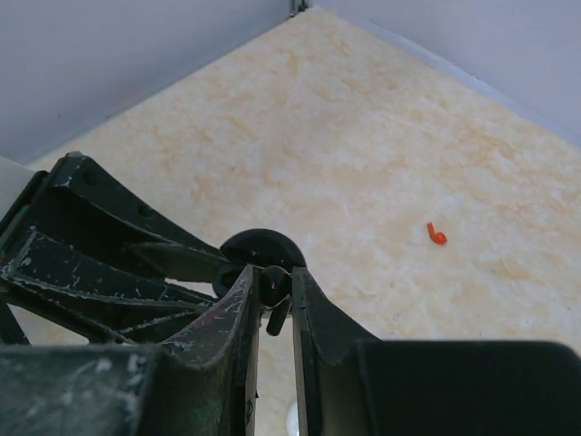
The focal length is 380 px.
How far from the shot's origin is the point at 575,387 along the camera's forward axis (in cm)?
3.2

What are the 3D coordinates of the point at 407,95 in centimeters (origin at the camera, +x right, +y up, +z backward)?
(18.9, 19.7, -61.3)

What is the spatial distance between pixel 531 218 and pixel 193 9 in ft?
2.040

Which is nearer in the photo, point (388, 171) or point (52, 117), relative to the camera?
point (388, 171)

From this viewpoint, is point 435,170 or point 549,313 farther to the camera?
point 435,170

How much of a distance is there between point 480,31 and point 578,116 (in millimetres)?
188

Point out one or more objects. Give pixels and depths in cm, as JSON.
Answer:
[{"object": "black earbud", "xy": [276, 317], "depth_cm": 15.1}]

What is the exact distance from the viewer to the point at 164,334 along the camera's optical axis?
8.38 inches

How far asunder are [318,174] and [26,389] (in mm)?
507

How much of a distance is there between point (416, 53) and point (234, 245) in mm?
611

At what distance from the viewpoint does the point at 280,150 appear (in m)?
0.552

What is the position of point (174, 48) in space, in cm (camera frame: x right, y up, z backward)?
(-20.7, 30.1, -67.4)

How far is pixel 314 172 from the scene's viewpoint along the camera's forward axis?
0.530 meters

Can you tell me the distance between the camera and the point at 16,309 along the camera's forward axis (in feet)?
1.420

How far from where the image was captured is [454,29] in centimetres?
60.4

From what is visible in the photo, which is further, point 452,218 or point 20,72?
point 20,72

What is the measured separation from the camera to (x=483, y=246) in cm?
46.5

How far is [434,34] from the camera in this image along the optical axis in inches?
25.04
